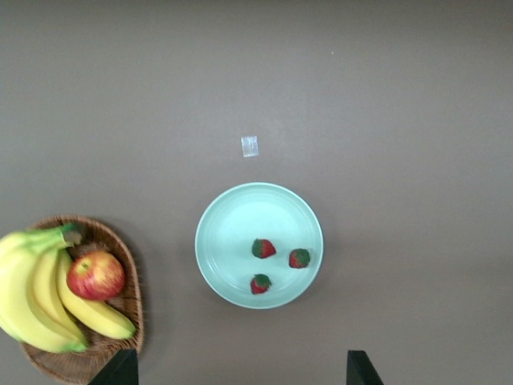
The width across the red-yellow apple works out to 81mm.
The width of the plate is 198mm.
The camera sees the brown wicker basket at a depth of 548mm.
